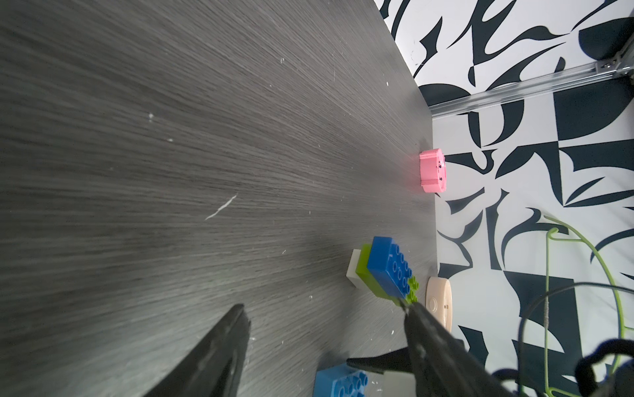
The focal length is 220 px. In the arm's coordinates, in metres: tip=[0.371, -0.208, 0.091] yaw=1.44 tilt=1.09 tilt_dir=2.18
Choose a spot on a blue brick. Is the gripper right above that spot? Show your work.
Blue brick: at (388, 268)
Where the gripper would land: (229, 291)
Offset right in the image ≈ 0.117 m
Offset up in the image ≈ 0.004 m
Image right, in the arm's axes = (cos(yaw), sin(yaw)) = (cos(1.44), sin(1.44)) = (0.130, 0.991)
Image up, in the arm's axes = (-sin(yaw), cos(yaw)) = (-0.991, 0.130)
Move = offset right × image right + offset up × image up = 0.117 × (0.130, 0.991) + 0.004 × (-0.991, 0.130) = (0.011, 0.116) m
New position = tip + move = (0.371, -0.208) + (0.011, 0.116) = (0.382, -0.092) m
Length of the move = √(0.011² + 0.116²) = 0.117 m
Lined up (within 0.02 m)? 0.117 ≥ 0.02, so no
